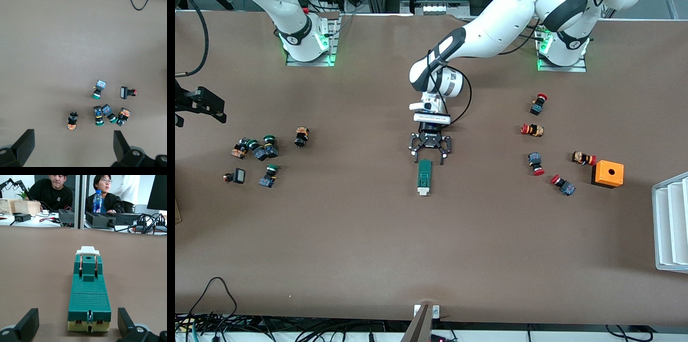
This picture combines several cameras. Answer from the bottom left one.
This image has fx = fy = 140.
wrist frame vert delta from the gripper's centerline to the switch at (89, 290): up: 28 mm
side shift to align with the switch at (89, 290): right: 13 mm
sensor-to-switch at (89, 290) distance: 155 mm
